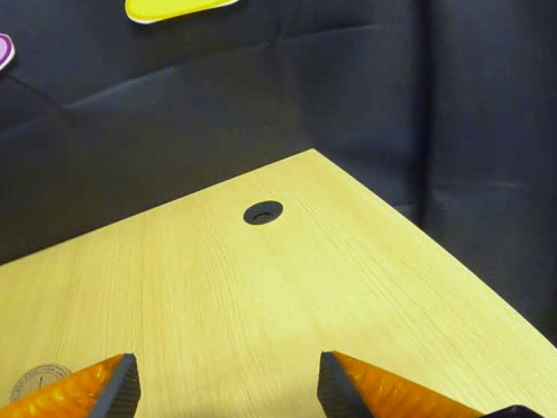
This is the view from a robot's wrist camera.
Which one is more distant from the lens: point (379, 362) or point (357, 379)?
Point (379, 362) is further away.
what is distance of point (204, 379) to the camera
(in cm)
I'd estimate 27.0 cm.
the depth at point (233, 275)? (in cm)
It's 38.3 cm away.
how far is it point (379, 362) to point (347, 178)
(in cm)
Around 32.2 cm.
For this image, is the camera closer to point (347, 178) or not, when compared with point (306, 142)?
Yes.
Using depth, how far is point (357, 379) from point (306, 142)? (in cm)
Roughly 53.8 cm in a straight line.
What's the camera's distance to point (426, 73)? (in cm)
54.3 cm or so.
